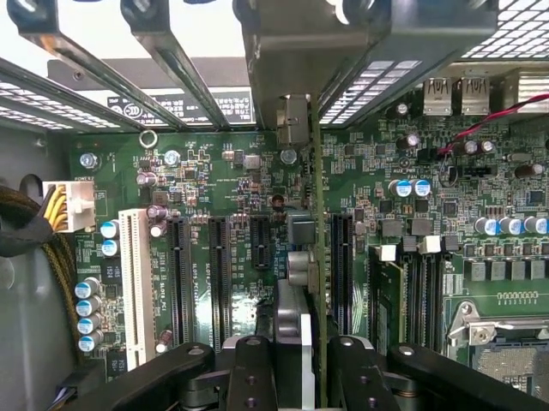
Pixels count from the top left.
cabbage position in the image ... cabbage not visible
range to the motherboard at column 223, row 179 ... 17 centimeters
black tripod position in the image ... no black tripod in this image
